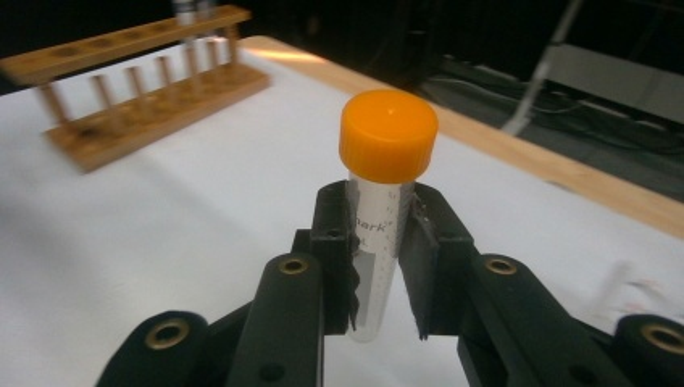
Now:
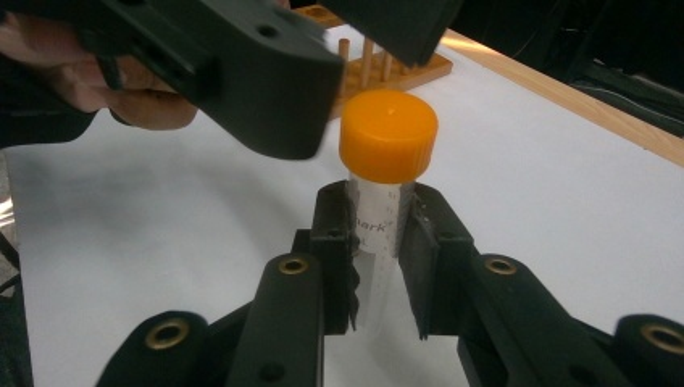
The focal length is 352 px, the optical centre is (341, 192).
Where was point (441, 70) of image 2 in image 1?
[258, 83]
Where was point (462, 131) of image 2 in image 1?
[276, 138]
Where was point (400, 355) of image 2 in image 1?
hidden
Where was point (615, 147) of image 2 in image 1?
hidden
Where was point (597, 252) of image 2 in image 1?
hidden
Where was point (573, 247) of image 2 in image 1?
hidden
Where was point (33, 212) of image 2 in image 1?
out of view
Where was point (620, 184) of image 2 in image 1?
hidden
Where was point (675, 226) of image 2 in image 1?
[445, 190]
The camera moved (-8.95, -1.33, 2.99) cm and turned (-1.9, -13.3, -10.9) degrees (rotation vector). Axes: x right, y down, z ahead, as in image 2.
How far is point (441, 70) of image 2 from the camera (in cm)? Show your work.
Same point in image 1: (258, 83)
Lens distortion: small
With the camera's turn undone = (258, 83) rotated by (1.9, 13.3, 10.9) degrees = (363, 66)
Shift in x = 363 - 441 = -78 px
Pixels from centre = 363 - 341 = 22 px
Depth = (focal length * move right - pixels from centre * move ahead) / shift = (352 * (-8.95) - 22 * 2.99) / (-78) = (-3150.4 - 65.78) / (-78) = -3216.18 / (-78) = 41.2 cm
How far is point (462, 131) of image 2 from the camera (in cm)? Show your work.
Same point in image 1: (276, 138)
Lens distortion: small
With the camera's turn undone = (276, 138) rotated by (1.9, 13.3, 10.9) degrees = (370, 123)
Shift in x = 370 - 462 = -92 px
Pixels from centre = 370 - 341 = 29 px
Depth = (focal length * move right - pixels from centre * move ahead) / shift = (352 * (-8.95) - 29 * 2.99) / (-92) = (-3150.4 - 86.71) / (-92) = -3237.11 / (-92) = 35.2 cm
